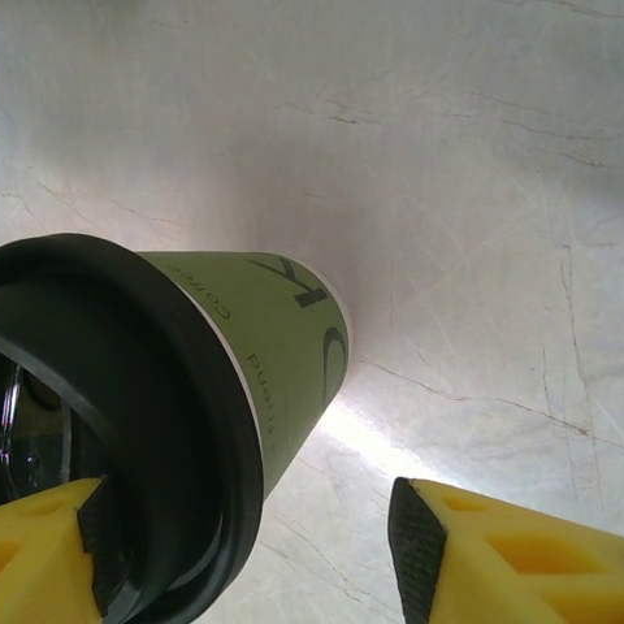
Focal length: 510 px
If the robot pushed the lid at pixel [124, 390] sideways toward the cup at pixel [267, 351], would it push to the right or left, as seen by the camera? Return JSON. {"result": "right"}
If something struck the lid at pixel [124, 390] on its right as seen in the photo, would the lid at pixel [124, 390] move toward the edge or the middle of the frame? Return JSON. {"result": "the edge"}
